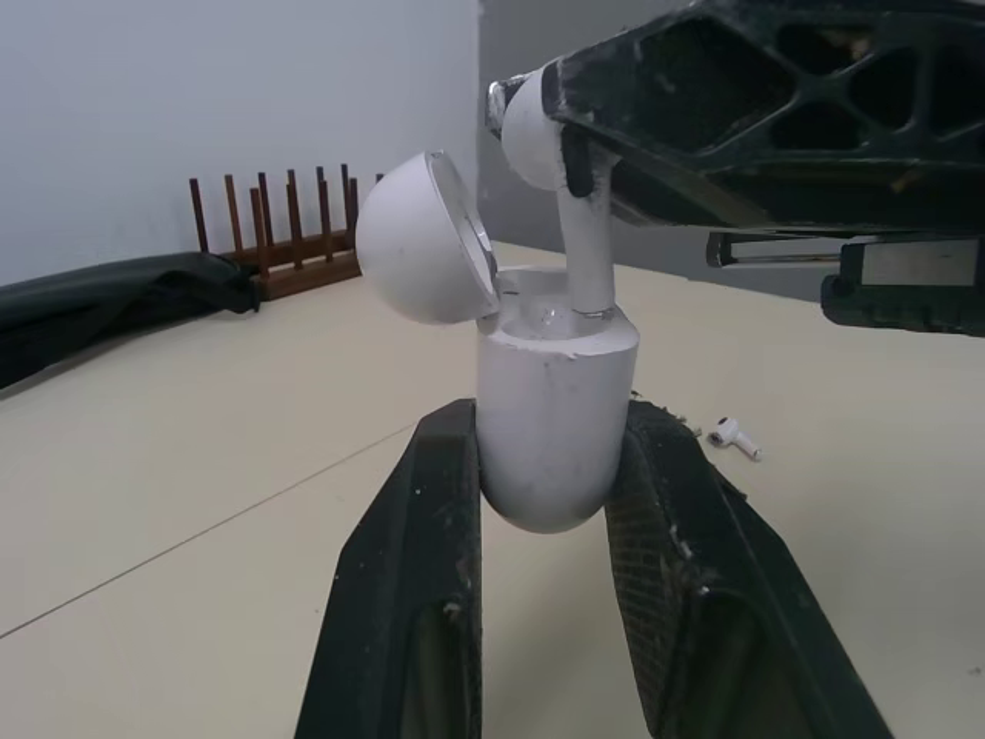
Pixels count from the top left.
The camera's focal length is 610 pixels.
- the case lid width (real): 1.6 cm
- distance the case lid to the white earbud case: 2.6 cm
